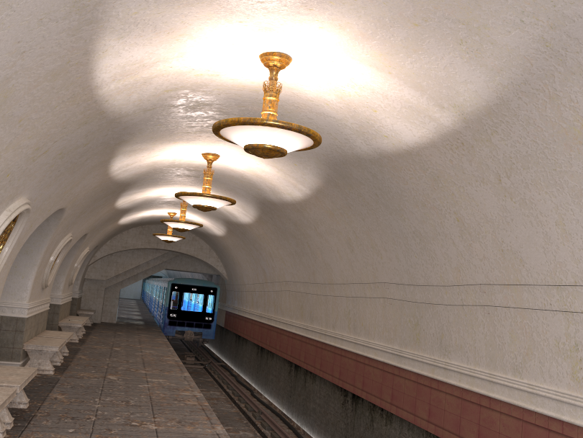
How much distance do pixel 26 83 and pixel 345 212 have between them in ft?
19.7

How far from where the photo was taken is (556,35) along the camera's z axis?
4.12 meters

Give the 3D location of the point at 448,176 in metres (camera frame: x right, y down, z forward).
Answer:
(1.63, -0.45, 6.63)

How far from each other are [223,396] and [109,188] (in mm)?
8258

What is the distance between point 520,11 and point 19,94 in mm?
3541

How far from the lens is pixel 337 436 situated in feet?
38.1

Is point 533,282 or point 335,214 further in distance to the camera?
point 335,214

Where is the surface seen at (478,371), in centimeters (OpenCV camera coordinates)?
(210, 171, 711)

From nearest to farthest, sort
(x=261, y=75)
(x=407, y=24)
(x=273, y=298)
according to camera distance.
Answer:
(x=407, y=24), (x=261, y=75), (x=273, y=298)

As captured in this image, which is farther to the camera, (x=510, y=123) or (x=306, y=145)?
(x=306, y=145)

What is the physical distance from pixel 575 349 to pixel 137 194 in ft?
36.1

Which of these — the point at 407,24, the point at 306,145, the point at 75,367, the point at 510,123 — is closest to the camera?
the point at 407,24

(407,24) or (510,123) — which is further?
(510,123)

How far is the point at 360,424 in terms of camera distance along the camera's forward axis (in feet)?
34.9

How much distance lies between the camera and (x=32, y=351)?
1145 cm

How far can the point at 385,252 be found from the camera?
9.28 m

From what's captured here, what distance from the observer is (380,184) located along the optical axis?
26.6 ft

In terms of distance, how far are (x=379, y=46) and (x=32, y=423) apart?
597 cm

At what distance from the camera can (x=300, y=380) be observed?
14405 mm

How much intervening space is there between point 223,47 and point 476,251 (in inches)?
135

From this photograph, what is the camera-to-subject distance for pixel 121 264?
24.8m

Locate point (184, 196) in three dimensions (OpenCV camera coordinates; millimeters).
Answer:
(-1708, -362, 10235)

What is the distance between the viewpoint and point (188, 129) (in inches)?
346
